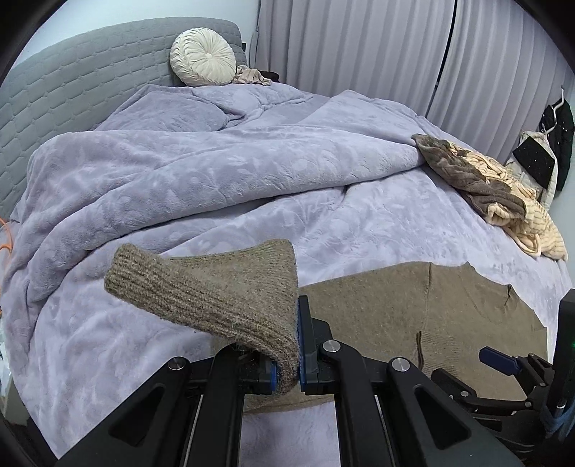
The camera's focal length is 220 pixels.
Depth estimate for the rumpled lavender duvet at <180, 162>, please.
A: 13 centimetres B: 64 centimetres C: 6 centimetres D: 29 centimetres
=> D
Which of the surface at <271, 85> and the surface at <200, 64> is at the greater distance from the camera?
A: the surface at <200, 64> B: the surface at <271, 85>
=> B
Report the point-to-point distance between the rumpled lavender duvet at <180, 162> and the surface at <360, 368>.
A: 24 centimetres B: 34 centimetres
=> B
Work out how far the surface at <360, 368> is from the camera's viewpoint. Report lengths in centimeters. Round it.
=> 6 centimetres
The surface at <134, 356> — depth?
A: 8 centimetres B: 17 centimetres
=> B
